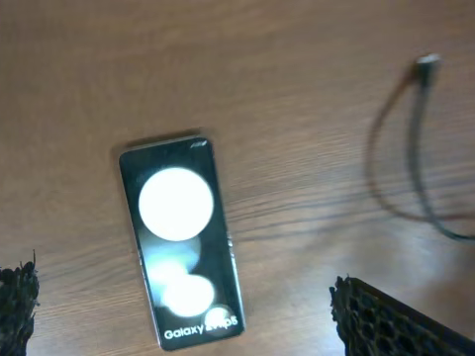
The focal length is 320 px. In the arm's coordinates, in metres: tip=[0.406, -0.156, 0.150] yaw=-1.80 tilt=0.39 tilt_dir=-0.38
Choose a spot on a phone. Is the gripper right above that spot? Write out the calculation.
Phone: pixel (167, 167)
Going straight down, the gripper lands at: (178, 209)
Error right in the image ≈ -0.008 m
Error up in the image ≈ 0.032 m
Image right, in the arm's axes = (cos(yaw), sin(yaw)) = (cos(-1.80), sin(-1.80)) = (-0.227, -0.974)
Image up, in the arm's axes = (-sin(yaw), cos(yaw)) = (0.974, -0.227)
Move = error right · image right + error up · image up = -0.008 · (-0.227, -0.974) + 0.032 · (0.974, -0.227) = (0.033, 0.001) m
Goal = tip + move = (0.406, -0.156) + (0.033, 0.001) = (0.439, -0.155) m
Distance to move = √(0.033² + 0.001²) = 0.033 m
Lined up (within 0.02 m)? 0.033 ≥ 0.02, so no
